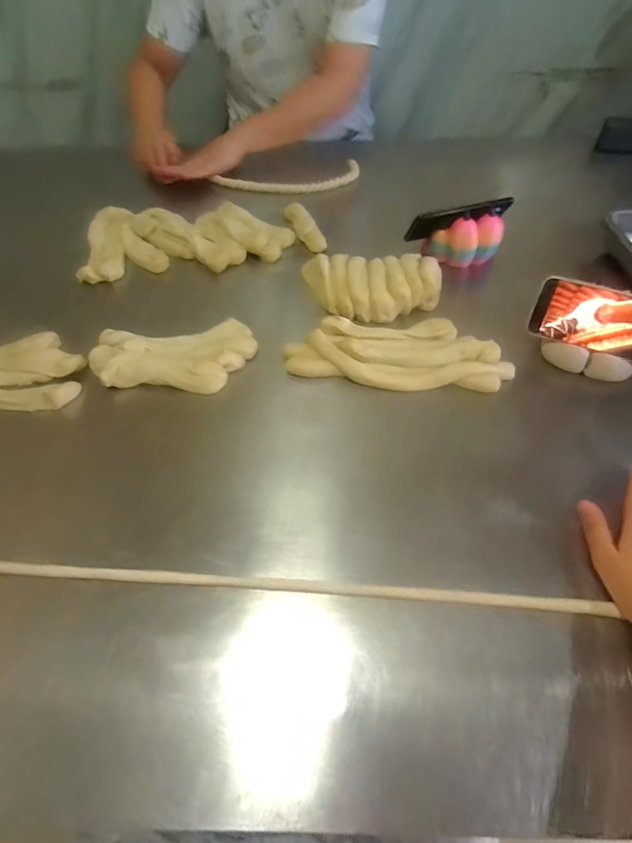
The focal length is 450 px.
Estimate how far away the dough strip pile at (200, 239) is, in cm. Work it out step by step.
Edge pixels: (89, 250), (293, 231)
Actual size ≈ 33.9 cm
Size in pixels = √((293 − 89)² + (250 − 231)²) = 205 px
Distance from the camera = focal length × actual size ÷ size in pixels = 450 × 33.9 ÷ 205 = 74.4 cm
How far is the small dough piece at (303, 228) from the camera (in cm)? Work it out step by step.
Edge pixels: (290, 203), (322, 253)
Actual size ≈ 10.0 cm
Size in pixels = √((322 − 290)² + (253 − 203)²) = 59 px
Distance from the camera = focal length × actual size ÷ size in pixels = 450 × 10.0 ÷ 59 = 76.3 cm
